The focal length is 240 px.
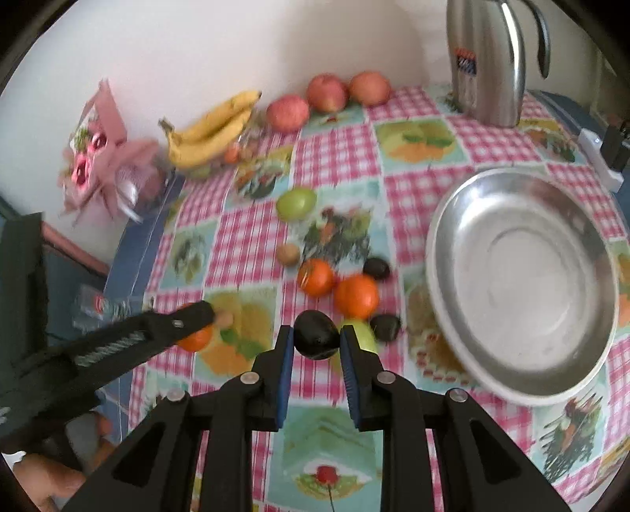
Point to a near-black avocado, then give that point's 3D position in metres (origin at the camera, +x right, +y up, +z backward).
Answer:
(316,334), at (0.001, -0.032, -0.120)

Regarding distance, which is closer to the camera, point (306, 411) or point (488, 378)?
point (488, 378)

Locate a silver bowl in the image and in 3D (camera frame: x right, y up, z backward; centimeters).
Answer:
[445,221], at (12.3, 4.7, -19.9)

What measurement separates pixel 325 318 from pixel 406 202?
18.9 cm

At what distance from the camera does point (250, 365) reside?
241 millimetres

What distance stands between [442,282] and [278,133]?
40.5 centimetres

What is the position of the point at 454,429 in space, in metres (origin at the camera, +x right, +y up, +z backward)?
(0.040, -0.045, -0.049)

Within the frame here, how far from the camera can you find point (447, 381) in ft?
0.55

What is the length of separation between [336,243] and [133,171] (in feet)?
1.57

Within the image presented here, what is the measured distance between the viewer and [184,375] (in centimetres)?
26.7

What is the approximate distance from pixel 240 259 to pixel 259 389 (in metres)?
0.25

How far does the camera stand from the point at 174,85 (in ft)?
1.10

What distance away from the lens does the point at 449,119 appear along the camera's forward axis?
277 mm

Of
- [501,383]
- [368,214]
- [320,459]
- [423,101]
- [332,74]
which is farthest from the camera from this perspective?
[332,74]

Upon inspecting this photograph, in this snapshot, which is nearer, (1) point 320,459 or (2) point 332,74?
(1) point 320,459

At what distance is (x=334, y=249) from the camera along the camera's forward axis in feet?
0.86

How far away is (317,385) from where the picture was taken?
20.9 cm

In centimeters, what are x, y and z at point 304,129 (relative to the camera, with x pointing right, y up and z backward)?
(-1.8, 25.7, -38.7)

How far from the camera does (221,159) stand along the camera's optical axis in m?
0.40
